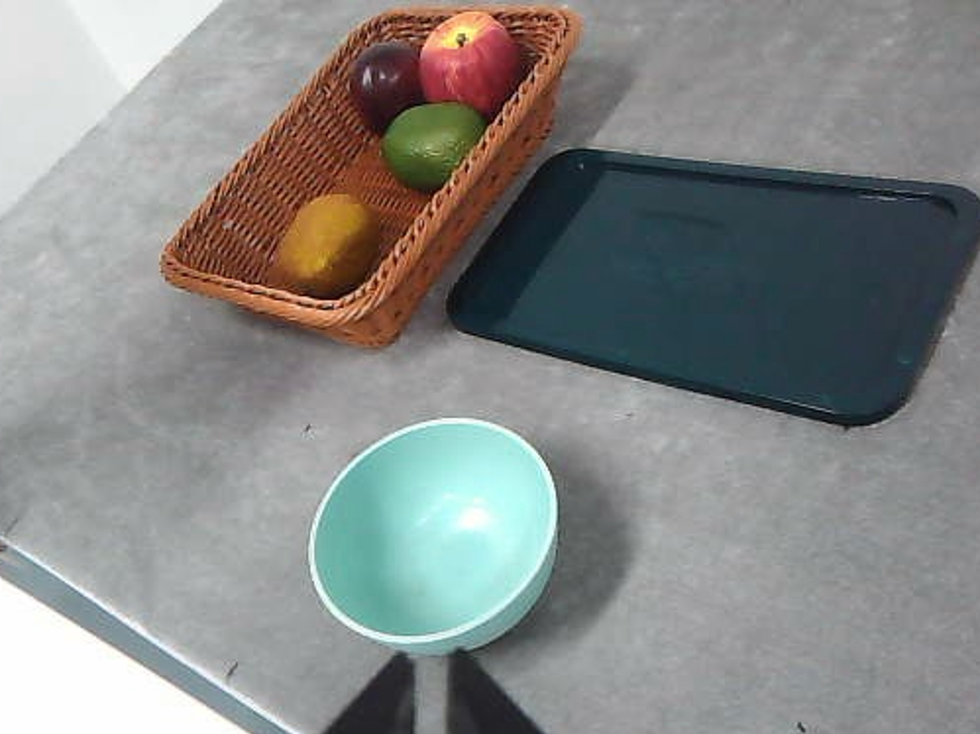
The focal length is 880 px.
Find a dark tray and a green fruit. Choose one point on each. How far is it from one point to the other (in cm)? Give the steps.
Dark tray: pixel (723, 277), depth ≈ 49.8 cm
Green fruit: pixel (431, 144), depth ≈ 57.5 cm
Offset in the image plane ≈ 19.3 cm
Depth offset = 57.5 - 49.8 = 7.7 cm
Distance = √(offset in the image plane² + depth offset²) = √(19.3² + 7.7²) = 20.8 cm
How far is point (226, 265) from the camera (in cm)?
62.5
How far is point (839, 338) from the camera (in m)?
0.45
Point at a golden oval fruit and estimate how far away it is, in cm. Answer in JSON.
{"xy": [326, 244], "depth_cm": 56.1}
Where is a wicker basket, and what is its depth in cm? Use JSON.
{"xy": [256, 214], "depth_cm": 63.3}
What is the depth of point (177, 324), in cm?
65.2
